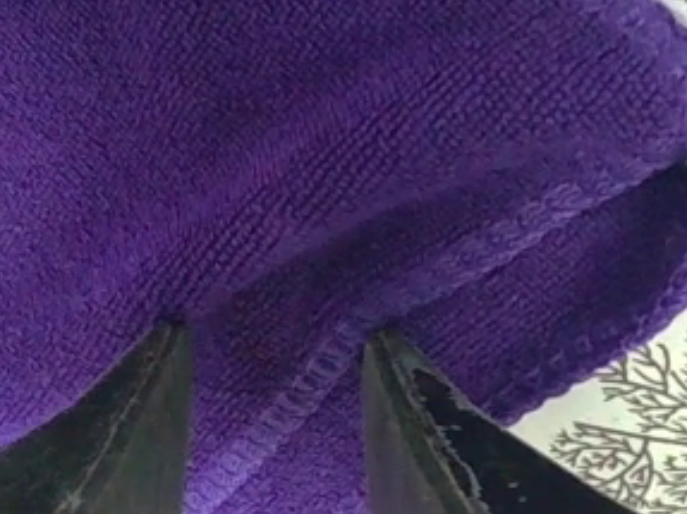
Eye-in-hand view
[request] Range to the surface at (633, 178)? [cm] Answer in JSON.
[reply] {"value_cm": 12.4}
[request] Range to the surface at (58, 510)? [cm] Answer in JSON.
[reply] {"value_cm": 8.2}
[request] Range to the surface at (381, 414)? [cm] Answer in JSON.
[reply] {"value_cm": 11.8}
